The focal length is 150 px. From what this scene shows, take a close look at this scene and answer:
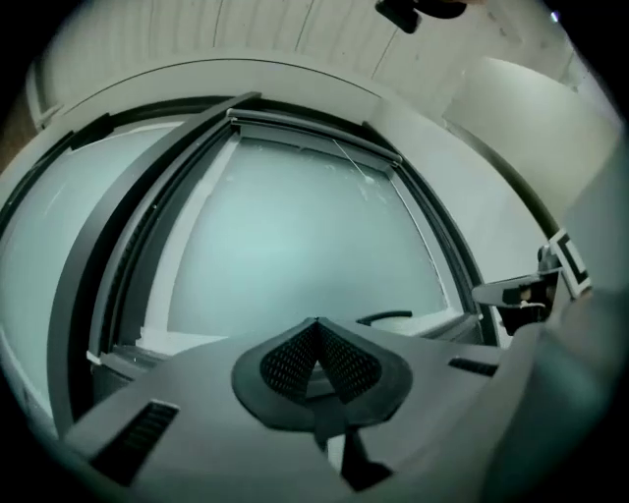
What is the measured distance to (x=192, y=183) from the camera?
279 mm

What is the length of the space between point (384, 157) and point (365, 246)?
0.537 metres

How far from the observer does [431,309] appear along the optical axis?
336mm

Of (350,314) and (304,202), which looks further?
(304,202)

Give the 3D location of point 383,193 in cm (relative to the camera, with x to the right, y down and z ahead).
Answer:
(29.0, -23.8, 57.0)

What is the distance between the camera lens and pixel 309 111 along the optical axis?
90.9 centimetres

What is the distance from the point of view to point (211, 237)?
265 millimetres

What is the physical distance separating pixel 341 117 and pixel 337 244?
1.262 metres

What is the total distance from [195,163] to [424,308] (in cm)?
70.1

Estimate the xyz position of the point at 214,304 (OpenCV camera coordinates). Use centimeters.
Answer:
(-16.6, 9.1, 21.1)

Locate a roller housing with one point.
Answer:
(315,137)

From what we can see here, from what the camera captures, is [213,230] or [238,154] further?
[238,154]

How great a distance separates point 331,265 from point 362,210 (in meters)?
0.239

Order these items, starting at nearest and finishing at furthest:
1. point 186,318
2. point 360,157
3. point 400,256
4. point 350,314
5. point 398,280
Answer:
point 186,318, point 350,314, point 398,280, point 400,256, point 360,157

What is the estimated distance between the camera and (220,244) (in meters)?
0.265

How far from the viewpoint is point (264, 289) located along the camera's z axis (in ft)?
0.824

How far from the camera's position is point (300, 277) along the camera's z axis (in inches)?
11.10

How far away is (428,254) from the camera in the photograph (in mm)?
456
